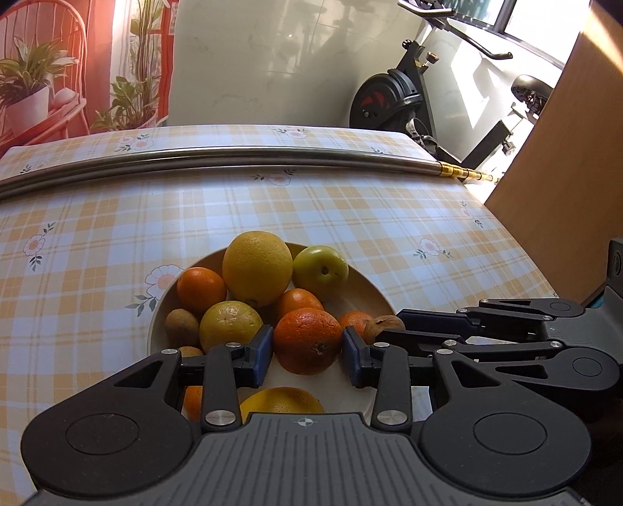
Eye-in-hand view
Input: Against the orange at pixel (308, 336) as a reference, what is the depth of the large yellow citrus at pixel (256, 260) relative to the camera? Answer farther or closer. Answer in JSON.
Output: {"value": "farther"}
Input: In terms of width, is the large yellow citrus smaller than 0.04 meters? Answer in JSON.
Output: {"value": false}
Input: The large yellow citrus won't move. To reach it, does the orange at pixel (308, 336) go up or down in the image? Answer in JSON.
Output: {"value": "up"}
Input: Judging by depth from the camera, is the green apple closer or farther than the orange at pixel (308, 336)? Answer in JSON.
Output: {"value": "farther"}
